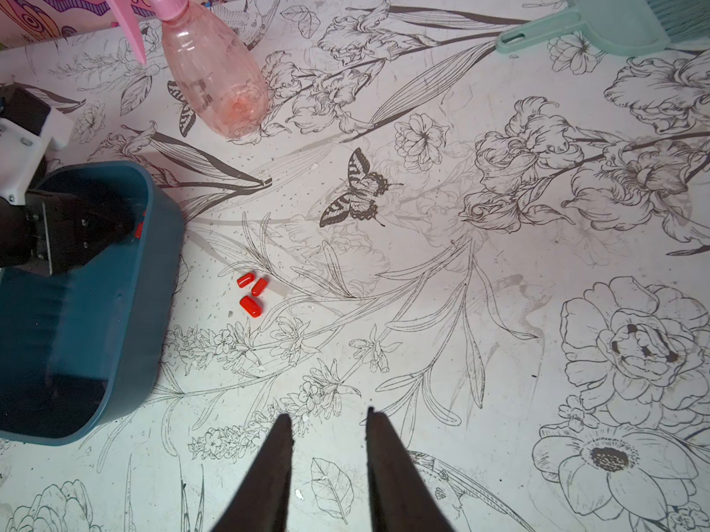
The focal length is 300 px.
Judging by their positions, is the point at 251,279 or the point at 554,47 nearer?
the point at 251,279

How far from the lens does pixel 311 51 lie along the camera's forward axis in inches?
14.45

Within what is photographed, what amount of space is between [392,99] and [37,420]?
461 mm

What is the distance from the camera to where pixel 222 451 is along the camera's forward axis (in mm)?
270

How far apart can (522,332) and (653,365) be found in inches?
3.50

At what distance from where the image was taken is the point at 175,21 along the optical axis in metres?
0.244

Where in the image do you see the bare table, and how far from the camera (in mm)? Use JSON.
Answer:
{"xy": [464, 322], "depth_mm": 271}

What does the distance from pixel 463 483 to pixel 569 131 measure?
0.305 metres

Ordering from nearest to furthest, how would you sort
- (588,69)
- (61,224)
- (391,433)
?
(391,433), (61,224), (588,69)

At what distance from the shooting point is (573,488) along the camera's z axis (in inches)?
9.27

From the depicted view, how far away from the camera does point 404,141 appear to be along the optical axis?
1.050ft

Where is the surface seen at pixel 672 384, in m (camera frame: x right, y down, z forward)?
(0.232, 0.081, 0.243)

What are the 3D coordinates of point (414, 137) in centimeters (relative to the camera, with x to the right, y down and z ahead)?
(6.1, -12.6, 31.9)

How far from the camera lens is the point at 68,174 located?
294mm

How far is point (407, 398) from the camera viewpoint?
0.861 ft

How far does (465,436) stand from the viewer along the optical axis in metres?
0.251

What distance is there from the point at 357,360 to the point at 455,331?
89 mm

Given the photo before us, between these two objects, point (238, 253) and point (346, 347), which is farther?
point (238, 253)
